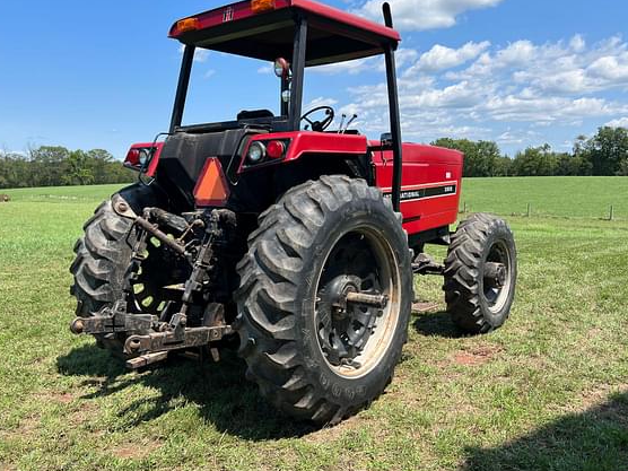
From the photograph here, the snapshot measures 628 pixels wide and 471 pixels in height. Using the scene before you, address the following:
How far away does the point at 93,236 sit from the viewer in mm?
4084

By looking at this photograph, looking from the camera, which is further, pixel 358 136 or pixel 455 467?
pixel 358 136

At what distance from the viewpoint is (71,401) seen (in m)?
4.01

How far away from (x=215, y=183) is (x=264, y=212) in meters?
0.66

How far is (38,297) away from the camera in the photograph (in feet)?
24.4

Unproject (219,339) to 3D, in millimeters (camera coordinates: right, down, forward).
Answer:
(-593, 655, 3511)

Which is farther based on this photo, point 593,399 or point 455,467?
point 593,399

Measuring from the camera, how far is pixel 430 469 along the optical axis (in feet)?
9.67

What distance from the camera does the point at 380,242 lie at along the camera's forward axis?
3.97m

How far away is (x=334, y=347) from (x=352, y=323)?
32 centimetres

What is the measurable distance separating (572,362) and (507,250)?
1.75 metres

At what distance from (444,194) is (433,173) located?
0.44m

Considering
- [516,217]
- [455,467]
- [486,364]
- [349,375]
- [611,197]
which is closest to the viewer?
[455,467]

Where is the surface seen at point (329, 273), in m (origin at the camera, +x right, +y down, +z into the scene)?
(0.11, 0.27, 3.95)

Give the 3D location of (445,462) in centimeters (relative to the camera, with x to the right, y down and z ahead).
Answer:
(72, 124, 300)

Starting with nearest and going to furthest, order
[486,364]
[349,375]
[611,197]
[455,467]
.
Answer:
[455,467], [349,375], [486,364], [611,197]

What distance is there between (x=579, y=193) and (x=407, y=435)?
161 ft

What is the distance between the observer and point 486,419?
3500mm

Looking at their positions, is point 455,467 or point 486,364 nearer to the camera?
point 455,467

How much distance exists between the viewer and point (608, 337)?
207 inches

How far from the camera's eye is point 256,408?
375 cm

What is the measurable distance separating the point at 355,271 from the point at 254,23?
1.94 m

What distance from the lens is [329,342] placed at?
381cm
